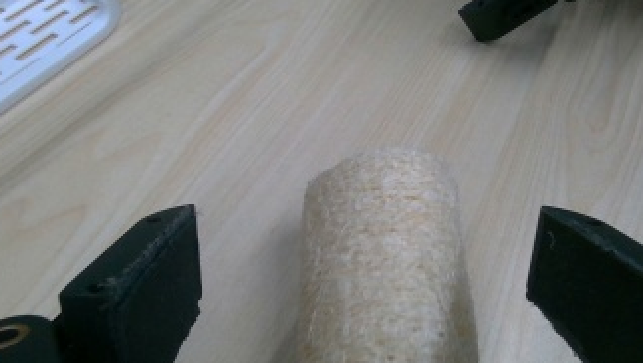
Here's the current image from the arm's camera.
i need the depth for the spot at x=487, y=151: Its depth is about 188 mm.
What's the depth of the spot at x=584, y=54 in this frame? 230 mm from the camera.
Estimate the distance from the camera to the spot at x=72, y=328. It's roughly 62 mm from the lens.
